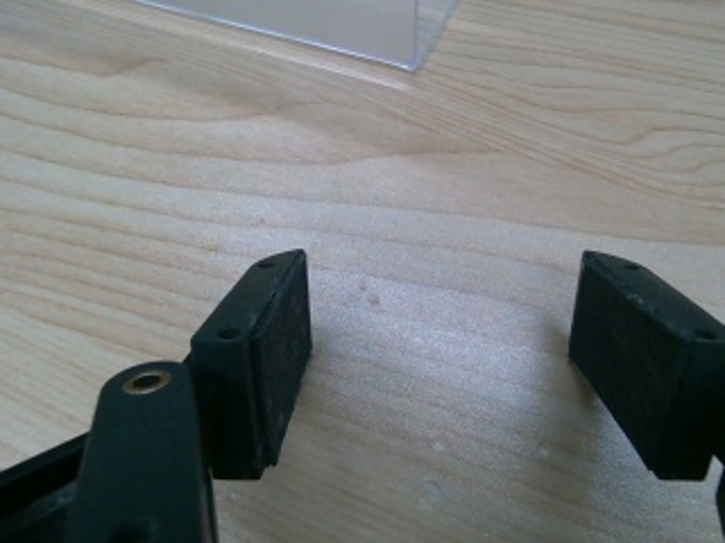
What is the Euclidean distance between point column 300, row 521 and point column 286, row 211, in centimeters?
~7cm.

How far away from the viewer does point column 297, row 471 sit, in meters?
~0.10m.

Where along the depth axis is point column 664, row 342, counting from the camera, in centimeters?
~7cm.

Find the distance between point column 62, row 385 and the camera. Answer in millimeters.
~111mm.

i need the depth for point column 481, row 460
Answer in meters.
~0.10m.

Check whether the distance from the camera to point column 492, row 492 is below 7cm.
No.

